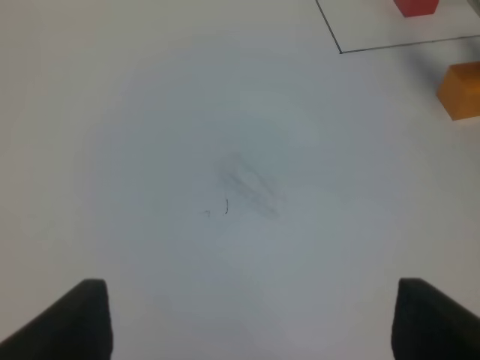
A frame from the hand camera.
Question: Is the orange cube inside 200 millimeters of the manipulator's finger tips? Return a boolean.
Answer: False

